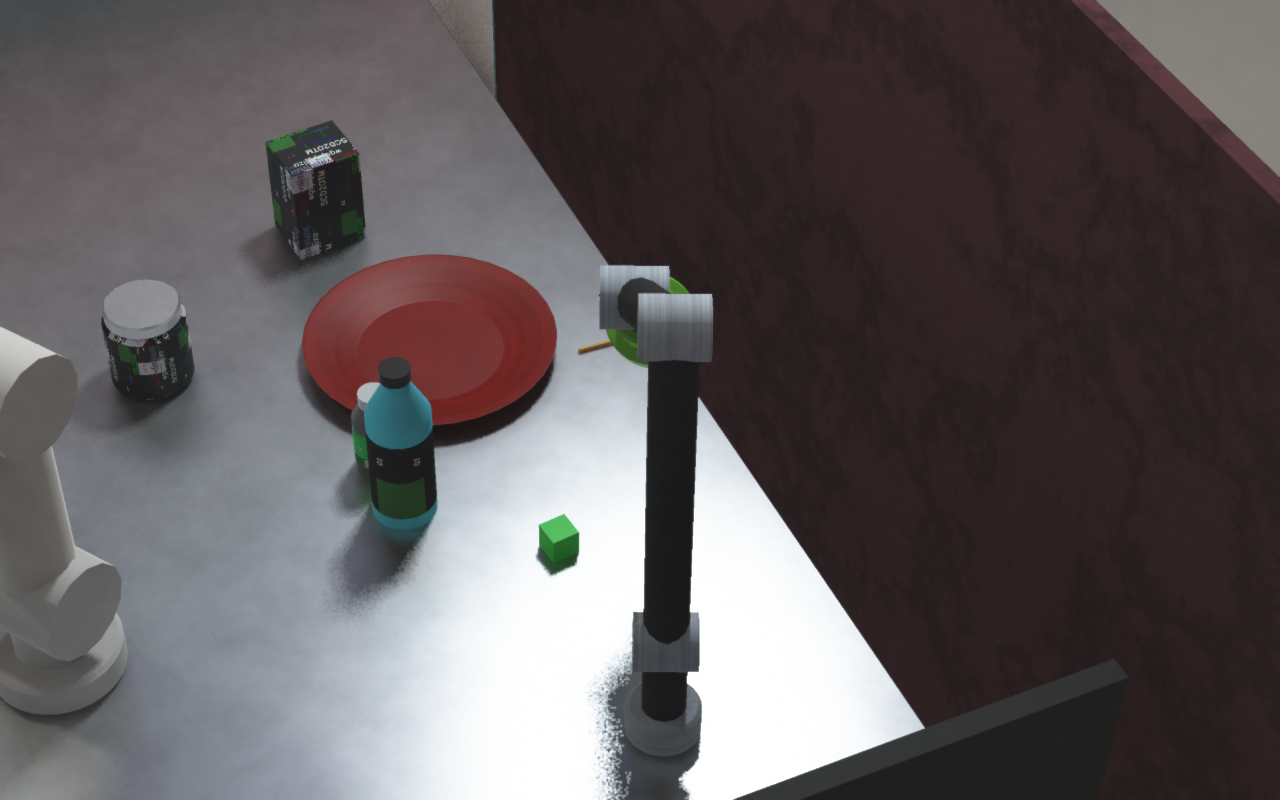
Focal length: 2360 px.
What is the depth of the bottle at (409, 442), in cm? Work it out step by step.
Real size ~ 6.2 cm
Endpoints: (367, 445), (433, 441)
Size in pixels = sqrt((433 - 367)**2 + (445 - 441)**2) = 66 px
Distance from the camera = focal length * real size / size in pixels = 2360 * 6.2 / 66 = 221.7 cm
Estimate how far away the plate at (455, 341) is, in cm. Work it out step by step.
Real size ~ 26.3 cm
Endpoints: (309, 315), (551, 359)
Size in pixels = sqrt((551 - 309)**2 + (359 - 315)**2) = 246 px
Distance from the camera = focal length * real size / size in pixels = 2360 * 26.3 / 246 = 252.3 cm
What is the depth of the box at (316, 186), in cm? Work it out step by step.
Real size ~ 13.6 cm
Endpoints: (309, 127), (324, 251)
Size in pixels = sqrt((324 - 309)**2 + (251 - 127)**2) = 125 px
Distance from the camera = focal length * real size / size in pixels = 2360 * 13.6 / 125 = 256.8 cm
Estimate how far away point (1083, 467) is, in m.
2.234
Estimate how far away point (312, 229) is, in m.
2.559
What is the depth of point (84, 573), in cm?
204.6
